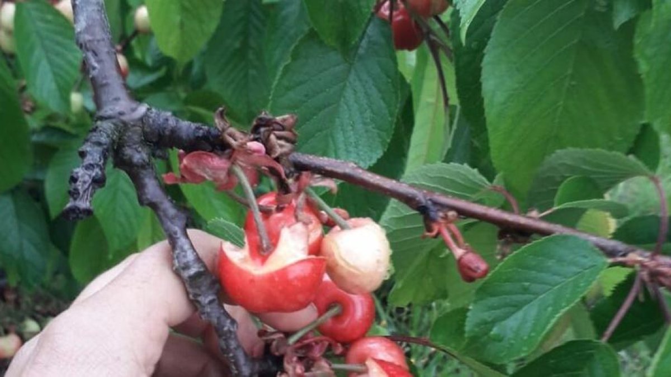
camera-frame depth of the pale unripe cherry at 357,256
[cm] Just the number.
28
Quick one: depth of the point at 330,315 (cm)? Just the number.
30
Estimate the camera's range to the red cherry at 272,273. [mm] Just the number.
269
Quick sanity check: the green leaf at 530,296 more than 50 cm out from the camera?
No.
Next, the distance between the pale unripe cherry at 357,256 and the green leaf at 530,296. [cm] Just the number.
4
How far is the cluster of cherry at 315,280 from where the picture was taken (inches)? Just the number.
11
